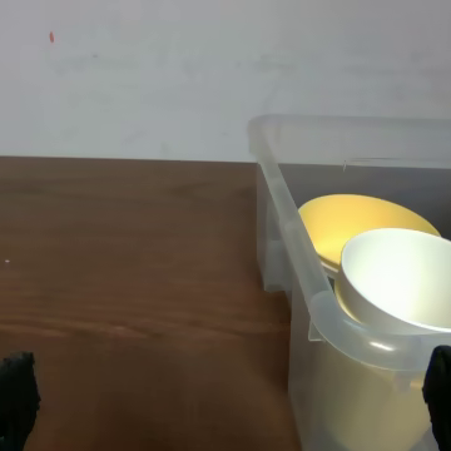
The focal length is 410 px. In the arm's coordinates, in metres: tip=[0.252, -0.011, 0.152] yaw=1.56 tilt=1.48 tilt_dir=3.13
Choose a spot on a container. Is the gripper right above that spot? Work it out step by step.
Container: at (400, 160)
Spot straight below the gripper: below the image
Gap right in the image ≈ 0.178 m
Gap up in the image ≈ 0.311 m
Image right, in the arm's axes = (cos(yaw), sin(yaw)) = (cos(1.56), sin(1.56)) = (0.011, 1.000)
Image up, in the arm's axes = (-sin(yaw), cos(yaw)) = (-1.000, 0.011)
Move = gap right * image right + gap up * image up = 0.178 * (0.011, 1.000) + 0.311 * (-1.000, 0.011) = (-0.309, 0.181) m
New position = tip + move = (0.252, -0.011) + (-0.309, 0.181) = (-0.057, 0.170) m
Distance to move = sqrt((-0.309)^2 + 0.181^2) = 0.358 m
Lined up (within 0.02 m)? 0.358 >= 0.02, so no
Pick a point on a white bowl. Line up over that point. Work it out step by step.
White bowl: at (419, 286)
Spot straight below the gripper: below the image
Gap right in the image ≈ 0.108 m
Gap up in the image ≈ 0.103 m
Image right, in the arm's axes = (cos(yaw), sin(yaw)) = (cos(1.56), sin(1.56)) = (0.011, 1.000)
Image up, in the arm's axes = (-sin(yaw), cos(yaw)) = (-1.000, 0.011)
Move = gap right * image right + gap up * image up = 0.108 * (0.011, 1.000) + 0.103 * (-1.000, 0.011) = (-0.102, 0.109) m
New position = tip + move = (0.252, -0.011) + (-0.102, 0.109) = (0.150, 0.098) m
Distance to move = sqrt((-0.102)^2 + 0.109^2) = 0.149 m
Already lined up (within 0.02 m)? 0.149 >= 0.02, so no
